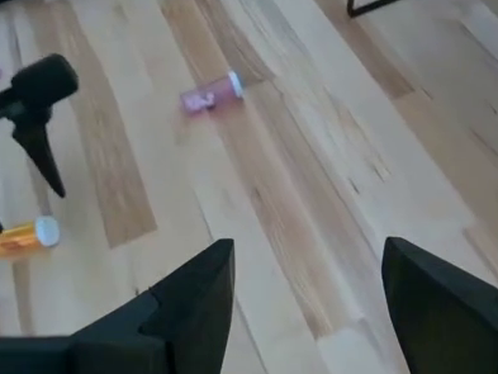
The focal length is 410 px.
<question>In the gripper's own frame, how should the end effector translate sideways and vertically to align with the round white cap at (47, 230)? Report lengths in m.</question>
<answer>0.218 left; 0.114 down</answer>
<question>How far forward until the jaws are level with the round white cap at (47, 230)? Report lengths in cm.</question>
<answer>24.0</answer>
